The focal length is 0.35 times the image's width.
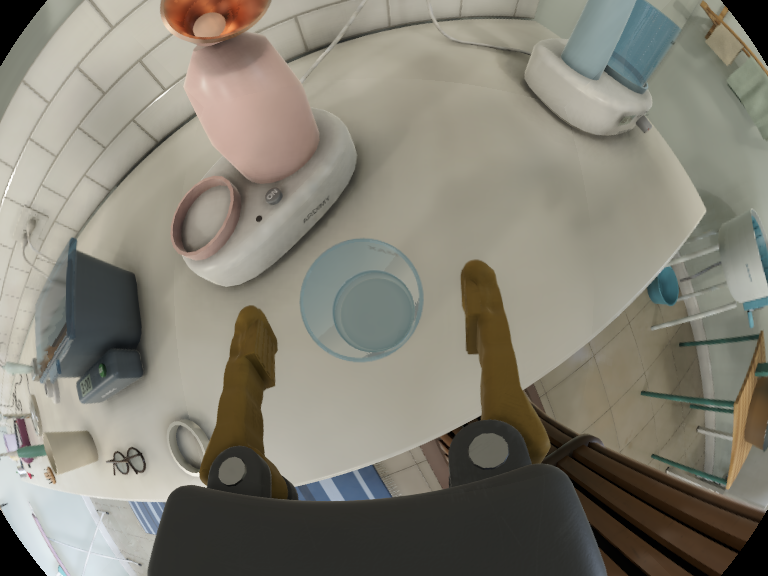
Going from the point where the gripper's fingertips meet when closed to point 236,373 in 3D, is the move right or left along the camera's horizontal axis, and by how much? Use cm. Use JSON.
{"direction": "left", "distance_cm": 4.6}

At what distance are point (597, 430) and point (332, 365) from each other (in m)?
1.365

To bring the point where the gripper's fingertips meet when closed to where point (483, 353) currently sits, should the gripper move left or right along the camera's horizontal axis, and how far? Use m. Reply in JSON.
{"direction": "right", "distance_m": 0.045}

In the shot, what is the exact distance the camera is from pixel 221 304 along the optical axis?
22.6 cm

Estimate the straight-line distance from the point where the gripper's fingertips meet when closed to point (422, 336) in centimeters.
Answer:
8.8

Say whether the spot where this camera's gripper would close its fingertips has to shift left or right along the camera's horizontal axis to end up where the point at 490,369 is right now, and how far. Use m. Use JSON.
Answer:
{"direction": "right", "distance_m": 0.043}

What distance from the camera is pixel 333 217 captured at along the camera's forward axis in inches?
9.18

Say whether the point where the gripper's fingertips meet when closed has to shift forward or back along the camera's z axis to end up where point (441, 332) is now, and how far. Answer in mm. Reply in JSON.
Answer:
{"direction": "forward", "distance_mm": 71}

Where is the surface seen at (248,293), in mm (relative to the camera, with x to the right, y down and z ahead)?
(-126, 5, 226)

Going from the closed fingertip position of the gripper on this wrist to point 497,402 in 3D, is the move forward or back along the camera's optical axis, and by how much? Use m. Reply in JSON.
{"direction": "back", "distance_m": 0.074}

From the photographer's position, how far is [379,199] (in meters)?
0.233

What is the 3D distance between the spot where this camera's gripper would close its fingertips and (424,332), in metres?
0.088

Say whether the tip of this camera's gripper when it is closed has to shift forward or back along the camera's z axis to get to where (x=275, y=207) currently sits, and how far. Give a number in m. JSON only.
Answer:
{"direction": "forward", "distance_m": 0.050}

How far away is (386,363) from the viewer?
205mm

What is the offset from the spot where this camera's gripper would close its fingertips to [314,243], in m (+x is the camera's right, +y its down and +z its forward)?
(-0.050, -0.049, 0.095)

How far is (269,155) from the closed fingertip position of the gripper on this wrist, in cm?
12.5

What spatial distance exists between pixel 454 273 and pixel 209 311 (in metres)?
0.235

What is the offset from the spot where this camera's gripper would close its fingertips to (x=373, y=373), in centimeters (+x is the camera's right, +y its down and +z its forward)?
(0.3, 5.8, 6.9)

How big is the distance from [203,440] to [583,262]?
0.413 meters

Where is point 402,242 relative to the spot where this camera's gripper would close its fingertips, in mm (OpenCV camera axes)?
(27, -48, 88)
